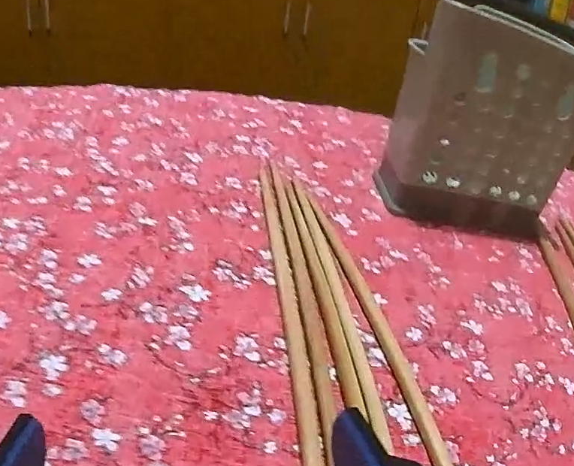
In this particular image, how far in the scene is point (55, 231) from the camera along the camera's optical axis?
0.22 metres

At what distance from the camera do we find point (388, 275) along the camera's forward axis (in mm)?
248

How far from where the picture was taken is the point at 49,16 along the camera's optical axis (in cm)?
112.5

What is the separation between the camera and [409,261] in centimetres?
26.2

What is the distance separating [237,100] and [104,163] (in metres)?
0.15

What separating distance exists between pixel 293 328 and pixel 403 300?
6.7 cm

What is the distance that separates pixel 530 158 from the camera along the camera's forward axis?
28.2 centimetres

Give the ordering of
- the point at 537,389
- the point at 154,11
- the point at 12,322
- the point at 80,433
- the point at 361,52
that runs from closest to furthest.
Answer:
the point at 80,433, the point at 12,322, the point at 537,389, the point at 154,11, the point at 361,52

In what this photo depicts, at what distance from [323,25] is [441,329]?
126.0cm

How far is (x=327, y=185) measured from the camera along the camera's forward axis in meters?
0.31

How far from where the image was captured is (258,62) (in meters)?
1.34

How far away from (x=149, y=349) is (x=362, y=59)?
4.484ft

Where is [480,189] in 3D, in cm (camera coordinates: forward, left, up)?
(29.4, -13.1, 3.2)

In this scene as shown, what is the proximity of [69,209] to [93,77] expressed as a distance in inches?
47.88

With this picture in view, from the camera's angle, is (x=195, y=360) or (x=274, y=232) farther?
(x=274, y=232)

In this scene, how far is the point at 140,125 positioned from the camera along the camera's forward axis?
33.6 centimetres

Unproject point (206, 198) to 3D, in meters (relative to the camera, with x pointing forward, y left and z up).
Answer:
(0.272, 0.047, 0.021)

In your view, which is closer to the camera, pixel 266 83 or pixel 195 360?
pixel 195 360

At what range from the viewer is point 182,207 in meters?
0.26

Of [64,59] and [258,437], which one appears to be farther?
[64,59]

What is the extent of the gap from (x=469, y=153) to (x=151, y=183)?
200 mm

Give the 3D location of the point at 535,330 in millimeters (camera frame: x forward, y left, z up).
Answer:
(238, -147, -50)

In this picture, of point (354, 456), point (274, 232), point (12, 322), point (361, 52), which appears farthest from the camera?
point (361, 52)
